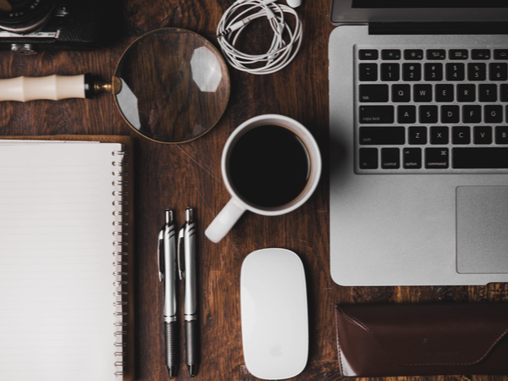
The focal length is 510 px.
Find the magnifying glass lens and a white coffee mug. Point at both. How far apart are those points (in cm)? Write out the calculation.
Magnifying glass lens: pixel (172, 85), depth ≈ 45.1 cm
White coffee mug: pixel (239, 201), depth ≈ 39.4 cm
Gap across the image ≈ 11.8 cm
Depth gap = 45.1 − 39.4 = 5.7 cm
Straight-line distance = √(gap across the image² + depth gap²) = √(11.8² + 5.7²) = 13.1 cm
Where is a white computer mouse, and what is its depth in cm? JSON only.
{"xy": [273, 313], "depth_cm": 43.7}
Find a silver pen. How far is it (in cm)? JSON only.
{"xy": [190, 287], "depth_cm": 44.5}
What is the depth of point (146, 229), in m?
0.46
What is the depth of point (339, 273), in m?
0.45
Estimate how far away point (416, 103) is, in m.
0.44
